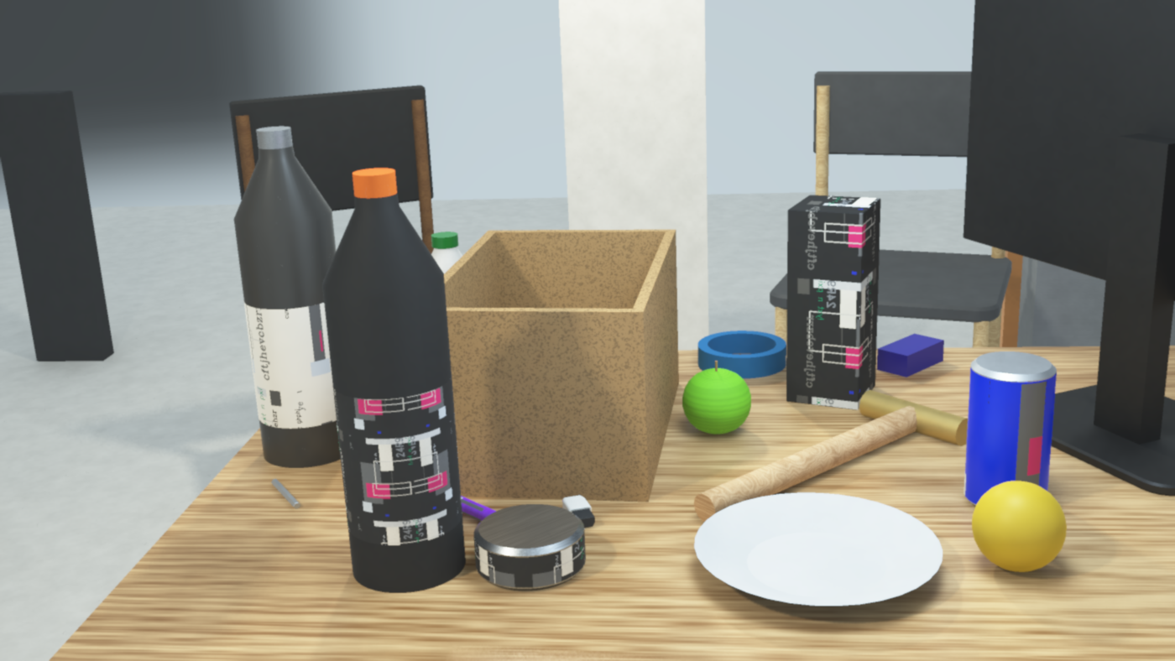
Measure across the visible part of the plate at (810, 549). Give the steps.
Actual span ≈ 18.2 cm
Endpoints: (695, 549), (941, 549)
Span in the image = 941 − 695 = 246 px
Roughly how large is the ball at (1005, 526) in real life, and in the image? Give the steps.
Actual span ≈ 6.5 cm
Endpoints: (972, 526), (1066, 526)
Span in the image = 1066 − 972 = 94 px
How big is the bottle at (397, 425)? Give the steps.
Actual span ≈ 31.6 cm
Endpoints: (371, 169), (415, 591)
Span in the image = √((415 − 371)² + (591 − 169)²) = 424 px
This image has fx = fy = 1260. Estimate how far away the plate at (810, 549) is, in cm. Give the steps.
Depth = focal length × actual span ÷ span in the image = 1260 × 18.2 ÷ 246 = 93.2 cm
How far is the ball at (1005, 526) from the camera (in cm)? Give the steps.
Depth = focal length × actual span ÷ span in the image = 1260 × 6.5 ÷ 94 = 87.1 cm
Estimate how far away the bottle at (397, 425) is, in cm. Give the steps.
Depth = focal length × actual span ÷ span in the image = 1260 × 31.6 ÷ 424 = 93.9 cm
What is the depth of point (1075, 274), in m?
2.676
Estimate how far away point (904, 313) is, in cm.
240.6
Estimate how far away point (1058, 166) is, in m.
1.209
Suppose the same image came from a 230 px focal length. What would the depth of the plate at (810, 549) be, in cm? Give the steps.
Depth = focal length × actual span ÷ span in the image = 230 × 18.2 ÷ 246 = 17.0 cm
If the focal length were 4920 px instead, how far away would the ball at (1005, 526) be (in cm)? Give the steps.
Depth = focal length × actual span ÷ span in the image = 4920 × 6.5 ÷ 94 = 340.2 cm
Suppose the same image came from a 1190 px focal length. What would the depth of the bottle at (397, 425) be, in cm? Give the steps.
Depth = focal length × actual span ÷ span in the image = 1190 × 31.6 ÷ 424 = 88.7 cm
